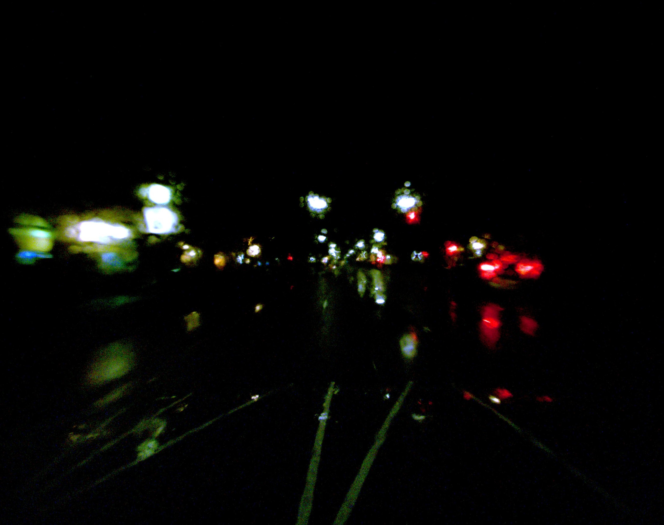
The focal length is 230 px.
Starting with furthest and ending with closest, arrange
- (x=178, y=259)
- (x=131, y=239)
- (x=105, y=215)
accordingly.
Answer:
(x=178, y=259) → (x=131, y=239) → (x=105, y=215)

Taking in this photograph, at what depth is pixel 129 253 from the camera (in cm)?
1469

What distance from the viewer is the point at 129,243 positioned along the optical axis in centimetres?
1329

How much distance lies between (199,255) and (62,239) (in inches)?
389

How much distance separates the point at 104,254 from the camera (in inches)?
552

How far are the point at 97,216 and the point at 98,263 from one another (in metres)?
2.32

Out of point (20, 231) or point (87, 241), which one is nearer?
point (20, 231)

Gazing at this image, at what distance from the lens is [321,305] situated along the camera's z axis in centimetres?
946

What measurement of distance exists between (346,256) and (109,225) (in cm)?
2818

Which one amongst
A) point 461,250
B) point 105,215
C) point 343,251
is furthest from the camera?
point 461,250

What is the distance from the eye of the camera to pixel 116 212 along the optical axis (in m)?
11.8

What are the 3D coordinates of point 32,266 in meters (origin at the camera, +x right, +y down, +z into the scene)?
(-11.71, 0.05, 9.09)

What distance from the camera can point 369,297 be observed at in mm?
11033

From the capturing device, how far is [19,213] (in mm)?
8832

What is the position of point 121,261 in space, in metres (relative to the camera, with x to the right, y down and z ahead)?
(-13.12, -0.25, 14.46)

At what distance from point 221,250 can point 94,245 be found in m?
11.7

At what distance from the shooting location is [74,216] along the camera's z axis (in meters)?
10.7

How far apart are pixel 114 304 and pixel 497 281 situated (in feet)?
52.0

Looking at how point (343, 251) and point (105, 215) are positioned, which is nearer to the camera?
point (105, 215)

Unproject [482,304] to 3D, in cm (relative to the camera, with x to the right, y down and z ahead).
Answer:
(579, 152, 906)

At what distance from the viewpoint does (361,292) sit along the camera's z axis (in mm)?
12796

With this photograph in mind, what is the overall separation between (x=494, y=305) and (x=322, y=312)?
22.9 feet

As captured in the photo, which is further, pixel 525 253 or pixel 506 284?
pixel 525 253
